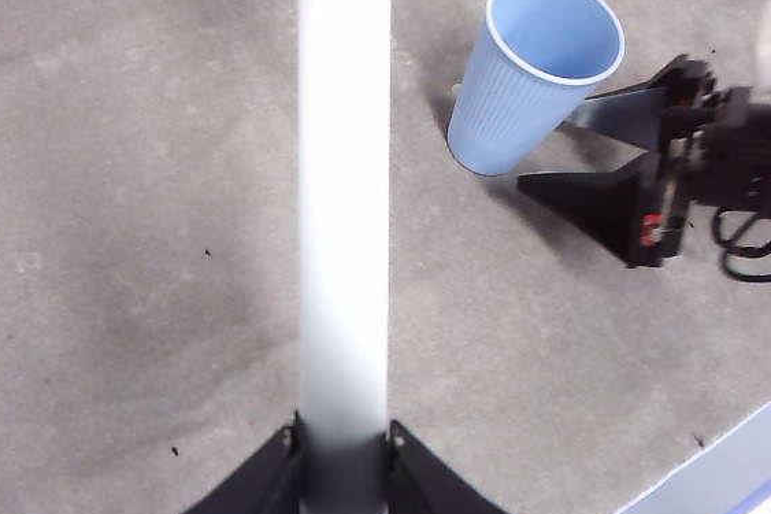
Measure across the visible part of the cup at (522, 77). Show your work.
Real span ≈ 7.2 cm
Edges: (469, 60), (584, 97)
Span in the image = √((584 − 469)² + (97 − 60)²) = 121 px
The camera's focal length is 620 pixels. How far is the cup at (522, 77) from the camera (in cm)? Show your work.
Depth = focal length × real span ÷ span in the image = 620 × 7.2 ÷ 121 = 36.9 cm
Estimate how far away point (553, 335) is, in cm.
40.2
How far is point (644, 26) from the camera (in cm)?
52.6
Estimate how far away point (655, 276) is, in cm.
43.3
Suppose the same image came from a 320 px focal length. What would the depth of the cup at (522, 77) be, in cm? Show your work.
Depth = focal length × real span ÷ span in the image = 320 × 7.2 ÷ 121 = 19.0 cm
